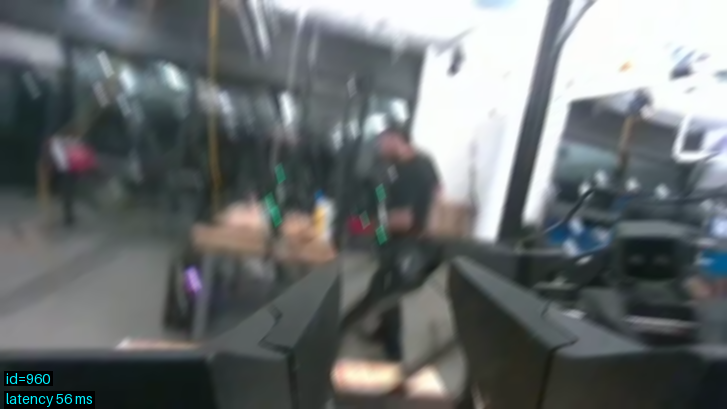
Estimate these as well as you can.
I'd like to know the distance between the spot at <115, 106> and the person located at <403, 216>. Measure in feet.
12.3 feet
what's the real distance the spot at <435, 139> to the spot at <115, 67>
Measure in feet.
12.8 feet
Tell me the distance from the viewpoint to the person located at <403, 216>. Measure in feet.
7.5 feet
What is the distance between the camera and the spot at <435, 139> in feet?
16.3 feet
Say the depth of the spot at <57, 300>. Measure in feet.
8.4 feet
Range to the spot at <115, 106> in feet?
13.5 feet
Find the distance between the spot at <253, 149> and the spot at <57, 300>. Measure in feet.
8.2 feet
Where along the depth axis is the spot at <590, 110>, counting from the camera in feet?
15.0 feet
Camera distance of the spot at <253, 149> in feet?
14.7 feet
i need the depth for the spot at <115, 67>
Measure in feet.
13.4 feet
